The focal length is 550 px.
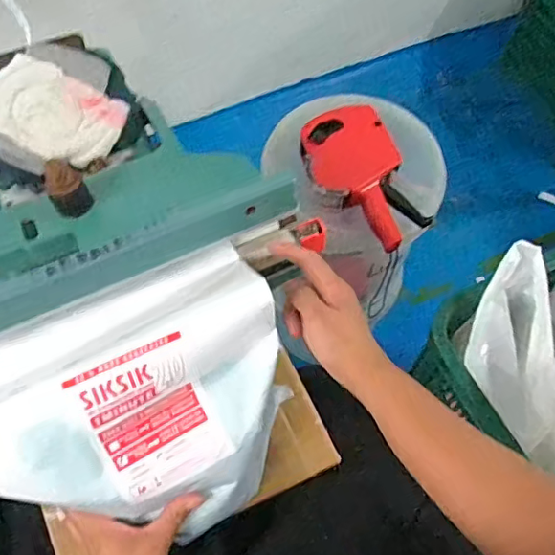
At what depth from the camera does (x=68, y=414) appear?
0.422 meters

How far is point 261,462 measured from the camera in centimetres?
54.9

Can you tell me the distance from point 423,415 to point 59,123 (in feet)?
1.364

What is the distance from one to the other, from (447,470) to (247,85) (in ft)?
4.293

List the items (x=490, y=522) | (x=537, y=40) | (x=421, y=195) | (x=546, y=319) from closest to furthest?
(x=490, y=522), (x=546, y=319), (x=421, y=195), (x=537, y=40)

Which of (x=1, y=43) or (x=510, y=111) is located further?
(x=510, y=111)

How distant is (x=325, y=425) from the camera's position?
1.904ft

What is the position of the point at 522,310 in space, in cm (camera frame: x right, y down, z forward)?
(28.6, 3.8, 64.4)

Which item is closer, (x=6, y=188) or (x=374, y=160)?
(x=6, y=188)

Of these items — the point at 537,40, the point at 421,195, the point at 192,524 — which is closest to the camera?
the point at 192,524

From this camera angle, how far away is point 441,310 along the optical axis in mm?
642

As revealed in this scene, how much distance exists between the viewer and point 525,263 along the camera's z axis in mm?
622

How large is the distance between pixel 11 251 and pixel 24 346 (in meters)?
0.094

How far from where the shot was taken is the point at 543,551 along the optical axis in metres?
0.379

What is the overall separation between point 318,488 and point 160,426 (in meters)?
0.184

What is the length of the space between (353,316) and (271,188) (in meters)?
0.132

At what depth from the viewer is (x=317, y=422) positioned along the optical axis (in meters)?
0.577

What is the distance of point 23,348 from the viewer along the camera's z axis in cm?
49.7

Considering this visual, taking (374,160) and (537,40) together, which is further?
(537,40)

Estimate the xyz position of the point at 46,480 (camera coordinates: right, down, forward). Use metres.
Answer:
(-0.176, 0.155, 0.422)

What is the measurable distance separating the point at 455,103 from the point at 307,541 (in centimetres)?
137.0

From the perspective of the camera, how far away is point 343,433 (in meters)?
0.580

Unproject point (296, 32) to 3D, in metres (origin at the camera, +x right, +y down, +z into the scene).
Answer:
(0.050, -0.659, 1.483)
